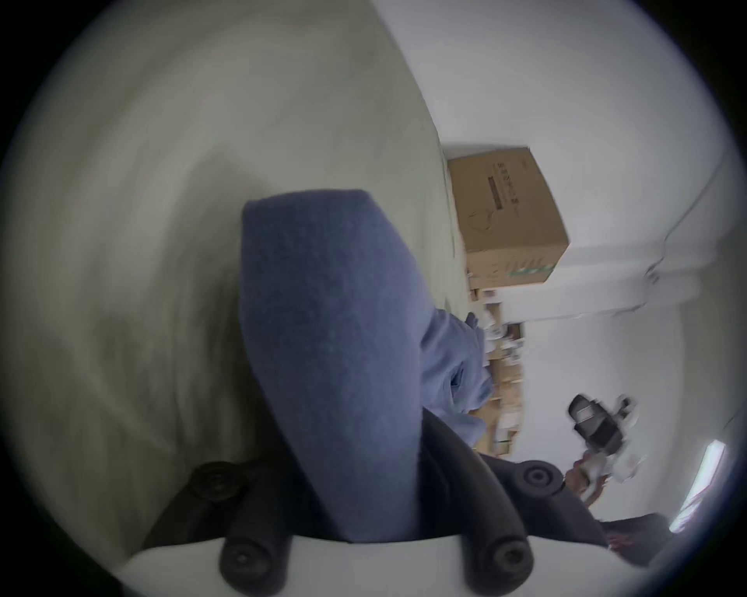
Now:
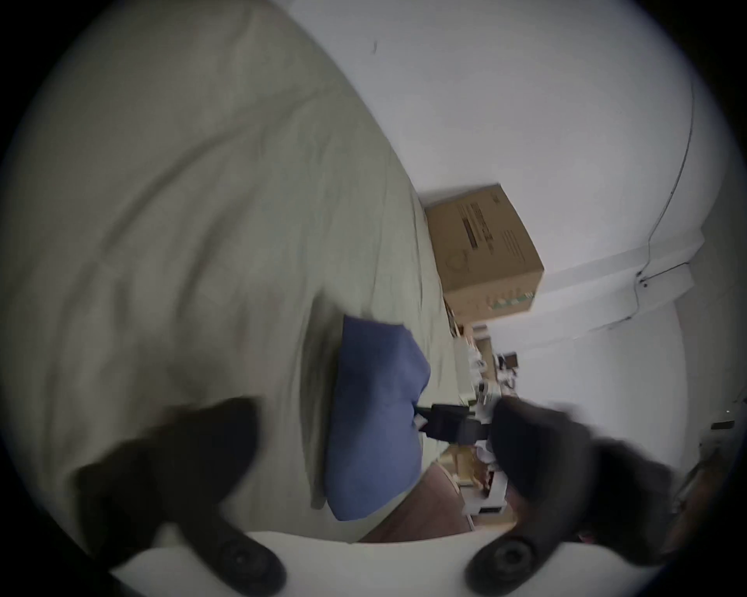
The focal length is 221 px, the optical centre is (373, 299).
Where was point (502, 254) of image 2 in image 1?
[528, 220]
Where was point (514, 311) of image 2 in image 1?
[530, 282]
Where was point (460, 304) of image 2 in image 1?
[479, 267]
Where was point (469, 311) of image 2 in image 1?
[486, 275]
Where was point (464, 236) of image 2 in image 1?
[488, 196]
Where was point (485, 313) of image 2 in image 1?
[502, 279]
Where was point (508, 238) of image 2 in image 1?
[535, 205]
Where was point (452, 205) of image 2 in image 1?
[477, 163]
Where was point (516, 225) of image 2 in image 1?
[544, 192]
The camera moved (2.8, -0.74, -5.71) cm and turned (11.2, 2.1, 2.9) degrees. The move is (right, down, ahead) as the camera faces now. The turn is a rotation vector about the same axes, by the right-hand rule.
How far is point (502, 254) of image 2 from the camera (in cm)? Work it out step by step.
In image 1: (528, 220)
Lens distortion: too large to triangulate
Estimated depth ≈ 89.6 cm
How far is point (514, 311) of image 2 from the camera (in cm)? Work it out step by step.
In image 1: (530, 282)
Lens distortion: too large to triangulate
Estimated depth ≈ 121.6 cm
